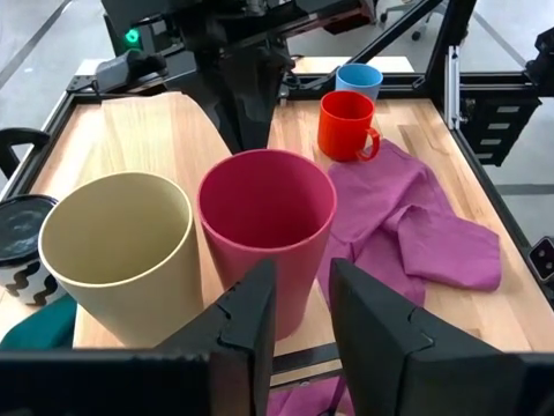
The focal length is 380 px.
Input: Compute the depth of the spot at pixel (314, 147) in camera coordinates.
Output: Roughly 26.1 inches
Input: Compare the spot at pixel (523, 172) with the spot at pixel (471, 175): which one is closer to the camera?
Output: The spot at pixel (471, 175)
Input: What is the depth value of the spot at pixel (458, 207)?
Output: Roughly 22.7 inches
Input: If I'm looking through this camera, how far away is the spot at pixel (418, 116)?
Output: Roughly 29.1 inches
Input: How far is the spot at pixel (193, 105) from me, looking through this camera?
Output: Roughly 19.3 inches
